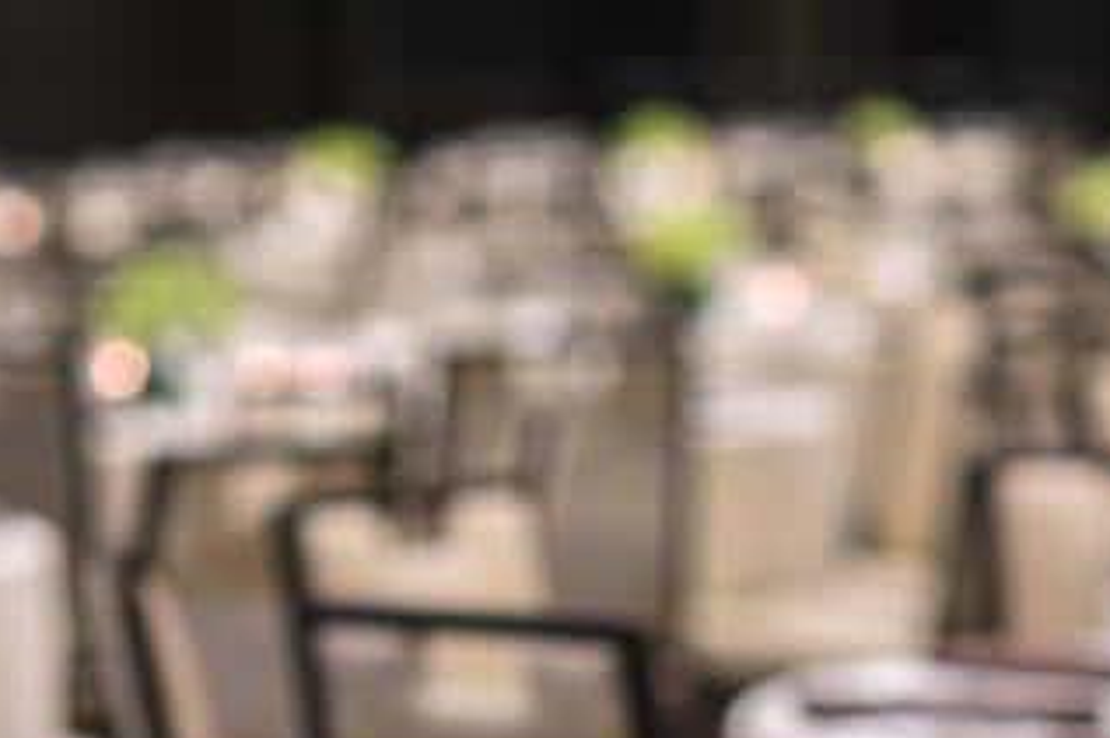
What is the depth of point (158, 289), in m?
16.786
